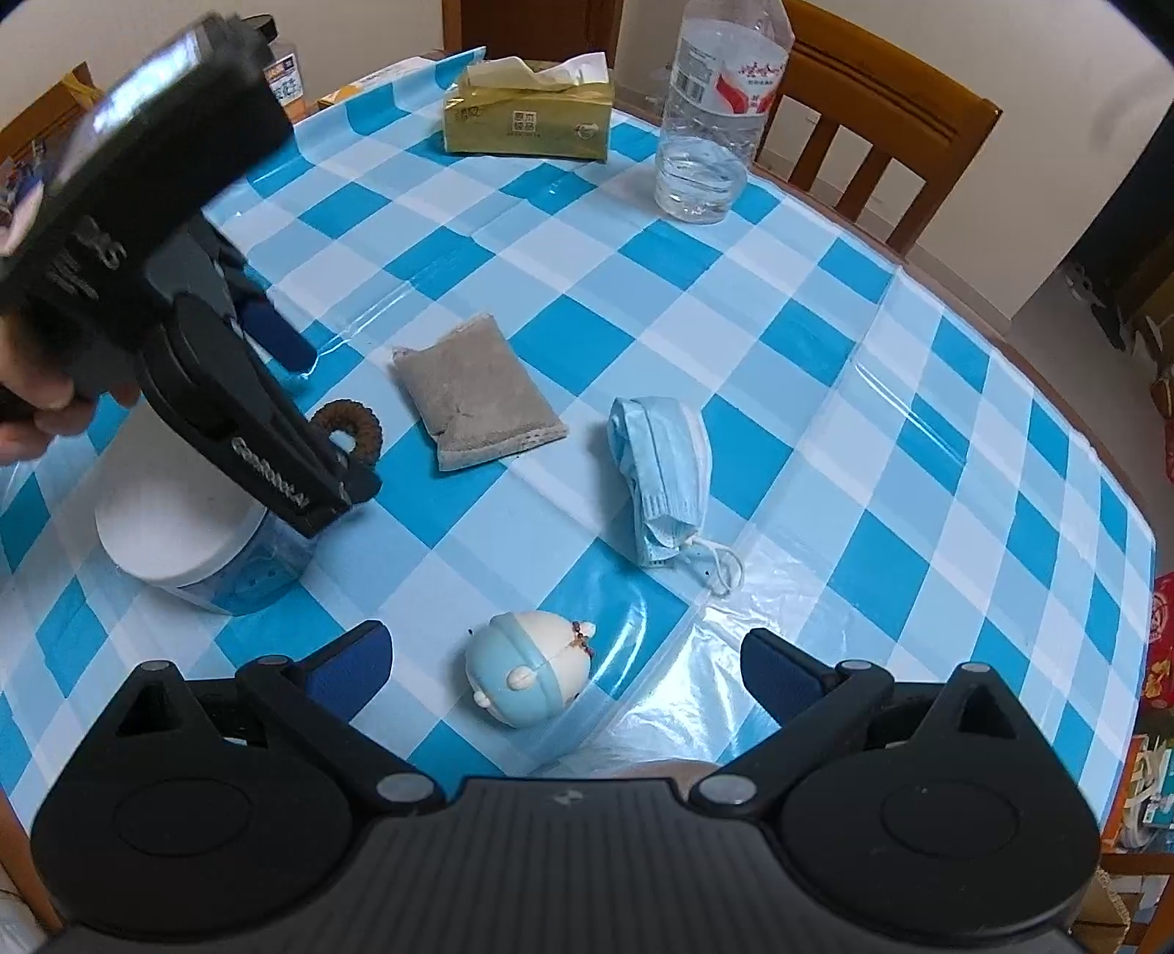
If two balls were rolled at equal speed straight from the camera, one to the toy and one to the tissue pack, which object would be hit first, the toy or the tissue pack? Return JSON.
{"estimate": "the toy"}
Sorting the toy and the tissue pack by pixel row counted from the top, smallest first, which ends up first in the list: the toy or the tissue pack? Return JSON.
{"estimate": "the tissue pack"}
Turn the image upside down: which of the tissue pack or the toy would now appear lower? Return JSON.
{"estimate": "the tissue pack"}
